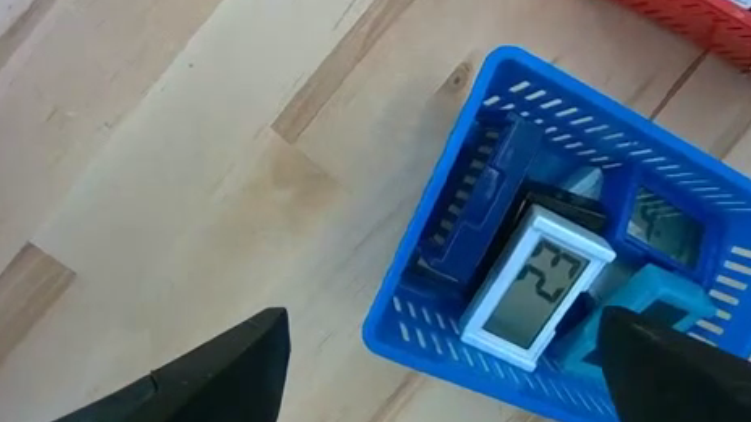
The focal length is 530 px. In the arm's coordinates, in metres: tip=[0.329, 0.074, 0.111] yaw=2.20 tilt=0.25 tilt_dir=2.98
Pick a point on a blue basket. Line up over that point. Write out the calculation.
Blue basket: pixel (428, 290)
Spot straight below the gripper: (392, 258)
Error right in the image: about 0.023 m
Error up in the image: about -0.026 m
Image right, in the arm's axes = (cos(yaw), sin(yaw)) = (cos(2.20), sin(2.20)) = (-0.589, 0.808)
Image up, in the arm's axes = (-sin(yaw), cos(yaw)) = (-0.808, -0.589)
Move = error right * image right + error up * image up = 0.023 * (-0.589, 0.808) + (-0.026) * (-0.808, -0.589) = (0.007, 0.034) m
Target = tip + move = (0.329, 0.074) + (0.007, 0.034) = (0.336, 0.108) m
Distance to move = sqrt(0.007^2 + 0.034^2) = 0.035 m
Already lined up (within 0.02 m)? 0.035 >= 0.02, so no
